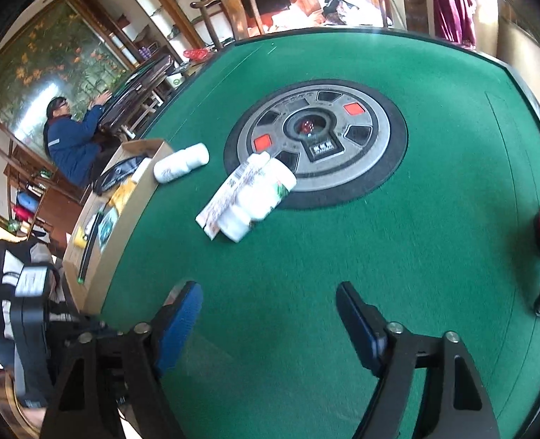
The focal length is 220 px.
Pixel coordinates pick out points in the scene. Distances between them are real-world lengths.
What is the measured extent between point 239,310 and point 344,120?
0.238 m

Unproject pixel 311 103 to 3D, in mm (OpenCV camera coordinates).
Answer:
(57, -160, 265)

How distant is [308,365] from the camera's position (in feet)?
0.463

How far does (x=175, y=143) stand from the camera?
350 millimetres

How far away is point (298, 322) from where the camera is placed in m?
0.160

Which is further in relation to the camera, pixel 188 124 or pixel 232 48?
pixel 232 48

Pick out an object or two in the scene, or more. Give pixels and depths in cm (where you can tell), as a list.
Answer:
- seated person [72,137]
- console [377,162]: 19.4 cm

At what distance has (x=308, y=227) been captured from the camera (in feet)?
0.633

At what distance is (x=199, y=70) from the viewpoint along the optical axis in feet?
1.729

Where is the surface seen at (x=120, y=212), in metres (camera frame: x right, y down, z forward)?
(-0.226, -0.010, 0.273)

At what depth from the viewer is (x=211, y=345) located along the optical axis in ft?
0.571

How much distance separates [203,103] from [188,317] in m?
0.422

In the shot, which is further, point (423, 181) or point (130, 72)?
point (130, 72)

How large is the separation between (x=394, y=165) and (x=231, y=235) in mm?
174

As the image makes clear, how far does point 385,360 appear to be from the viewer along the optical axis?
2.25 inches

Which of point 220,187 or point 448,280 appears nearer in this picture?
point 448,280

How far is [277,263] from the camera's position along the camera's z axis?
0.189m

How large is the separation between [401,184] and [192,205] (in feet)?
0.776
